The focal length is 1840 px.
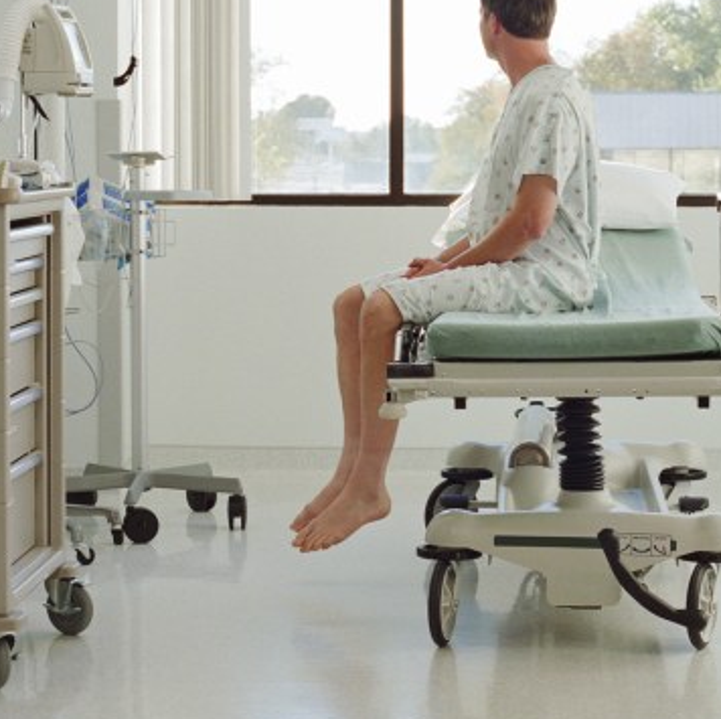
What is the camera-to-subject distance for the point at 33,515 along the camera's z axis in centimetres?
423

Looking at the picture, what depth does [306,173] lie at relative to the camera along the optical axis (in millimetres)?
6672

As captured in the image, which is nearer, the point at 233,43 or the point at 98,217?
the point at 98,217

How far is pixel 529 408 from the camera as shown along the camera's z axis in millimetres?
5505

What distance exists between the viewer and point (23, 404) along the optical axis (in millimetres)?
4071

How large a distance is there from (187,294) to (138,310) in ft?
3.37

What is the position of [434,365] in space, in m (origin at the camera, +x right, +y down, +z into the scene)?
(0.16, 0.01, 4.04)

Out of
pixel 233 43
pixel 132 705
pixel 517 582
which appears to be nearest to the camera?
pixel 132 705

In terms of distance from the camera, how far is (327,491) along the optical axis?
461cm

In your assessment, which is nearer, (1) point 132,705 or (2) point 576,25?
(1) point 132,705

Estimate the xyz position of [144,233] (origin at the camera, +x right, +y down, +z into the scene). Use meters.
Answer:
(-0.64, -0.37, 5.52)

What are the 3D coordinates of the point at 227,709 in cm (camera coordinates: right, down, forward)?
(-26, 70, 379)

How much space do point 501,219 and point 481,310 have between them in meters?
0.26

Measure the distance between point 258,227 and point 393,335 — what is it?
2.25 metres

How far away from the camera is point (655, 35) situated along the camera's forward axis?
657 centimetres

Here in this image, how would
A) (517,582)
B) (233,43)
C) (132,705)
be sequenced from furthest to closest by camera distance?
(233,43), (517,582), (132,705)

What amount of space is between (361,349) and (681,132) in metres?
2.56

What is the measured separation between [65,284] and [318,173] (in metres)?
2.37

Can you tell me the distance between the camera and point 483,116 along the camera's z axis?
6643mm

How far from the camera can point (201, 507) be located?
582 cm

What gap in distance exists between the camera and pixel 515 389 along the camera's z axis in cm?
402

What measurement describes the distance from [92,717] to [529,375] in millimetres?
1151
